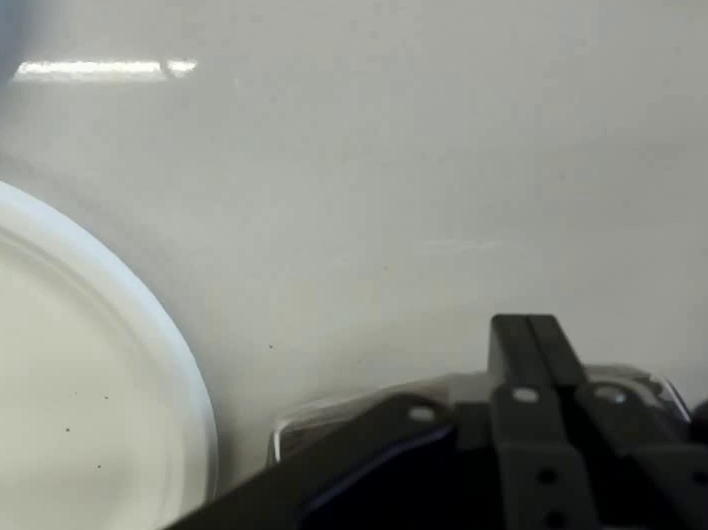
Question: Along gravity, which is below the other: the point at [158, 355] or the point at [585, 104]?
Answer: point at [585, 104]

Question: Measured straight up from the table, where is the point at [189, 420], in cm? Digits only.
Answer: 2.0

